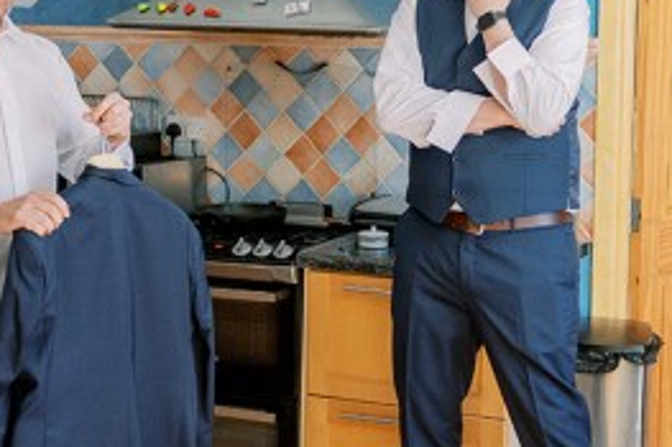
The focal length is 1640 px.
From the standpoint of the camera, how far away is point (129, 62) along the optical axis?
523 cm

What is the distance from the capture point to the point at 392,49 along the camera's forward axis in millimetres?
3880

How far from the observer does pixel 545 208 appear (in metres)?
3.75

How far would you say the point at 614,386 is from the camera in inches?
178

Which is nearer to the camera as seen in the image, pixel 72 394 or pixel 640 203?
pixel 72 394

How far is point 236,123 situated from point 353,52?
450 millimetres

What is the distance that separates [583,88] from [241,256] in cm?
110

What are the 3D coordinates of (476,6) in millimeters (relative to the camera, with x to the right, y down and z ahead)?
(316, -489, 3670)

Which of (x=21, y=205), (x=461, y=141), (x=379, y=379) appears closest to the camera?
(x=21, y=205)

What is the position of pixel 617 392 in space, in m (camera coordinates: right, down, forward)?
(0.77, 0.46, 4.52)

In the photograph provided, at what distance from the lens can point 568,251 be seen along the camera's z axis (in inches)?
150

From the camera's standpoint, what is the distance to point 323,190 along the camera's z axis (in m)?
5.07

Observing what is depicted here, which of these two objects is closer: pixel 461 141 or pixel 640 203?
pixel 461 141

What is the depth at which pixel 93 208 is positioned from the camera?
3.14 metres

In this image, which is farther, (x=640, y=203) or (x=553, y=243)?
(x=640, y=203)

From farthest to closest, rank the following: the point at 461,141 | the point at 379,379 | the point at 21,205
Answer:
the point at 379,379
the point at 461,141
the point at 21,205

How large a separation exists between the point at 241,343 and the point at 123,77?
43.7 inches

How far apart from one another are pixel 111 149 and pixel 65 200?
0.43 m

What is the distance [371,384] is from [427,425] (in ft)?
1.60

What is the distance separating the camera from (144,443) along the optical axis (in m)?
3.23

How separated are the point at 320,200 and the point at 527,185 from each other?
1431mm

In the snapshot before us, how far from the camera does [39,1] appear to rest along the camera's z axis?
5.35 m

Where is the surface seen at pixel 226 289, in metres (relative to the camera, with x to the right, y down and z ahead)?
(-0.30, 0.18, 4.55)
